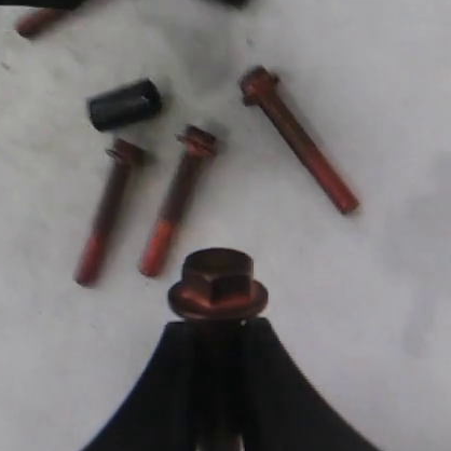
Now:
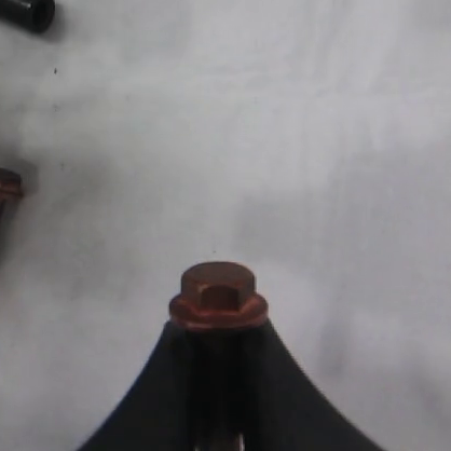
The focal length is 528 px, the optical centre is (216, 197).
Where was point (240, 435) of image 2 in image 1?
on the gripper
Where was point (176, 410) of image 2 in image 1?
on the gripper
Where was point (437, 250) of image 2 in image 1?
out of view
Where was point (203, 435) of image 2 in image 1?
on the gripper
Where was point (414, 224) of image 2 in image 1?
out of view
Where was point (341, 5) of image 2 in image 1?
out of view
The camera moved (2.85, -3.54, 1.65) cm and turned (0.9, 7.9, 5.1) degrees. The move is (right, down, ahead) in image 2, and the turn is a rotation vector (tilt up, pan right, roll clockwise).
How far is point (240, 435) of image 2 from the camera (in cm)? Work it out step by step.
Same point in image 1: it moves with the camera, so can't triangulate
Depth by eye ≈ 10.5 cm
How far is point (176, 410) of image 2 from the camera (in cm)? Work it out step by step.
Same point in image 1: it moves with the camera, so can't triangulate
Depth by eye ≈ 8.2 cm
